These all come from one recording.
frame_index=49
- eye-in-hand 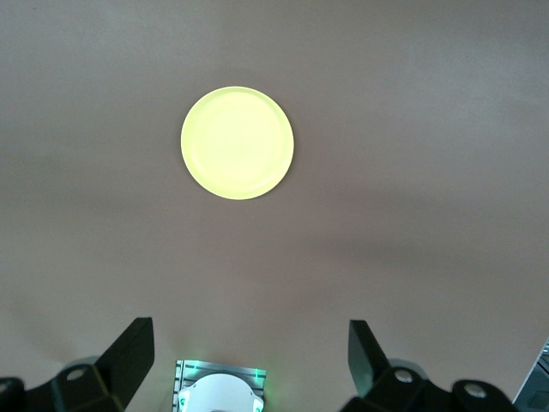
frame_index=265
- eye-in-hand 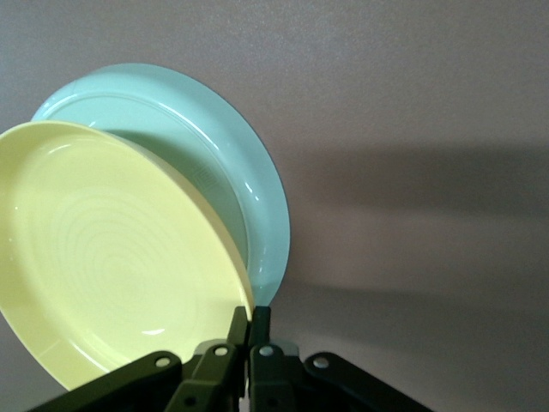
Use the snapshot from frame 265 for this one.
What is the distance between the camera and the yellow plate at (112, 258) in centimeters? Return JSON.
{"estimate_cm": 18.8}

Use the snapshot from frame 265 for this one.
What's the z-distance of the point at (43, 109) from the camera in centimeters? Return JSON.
{"estimate_cm": 19.6}

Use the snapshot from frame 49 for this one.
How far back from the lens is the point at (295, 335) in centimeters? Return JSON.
{"estimate_cm": 68.9}

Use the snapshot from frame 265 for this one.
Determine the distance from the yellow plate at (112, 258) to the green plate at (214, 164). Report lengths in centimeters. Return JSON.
{"estimate_cm": 8.1}

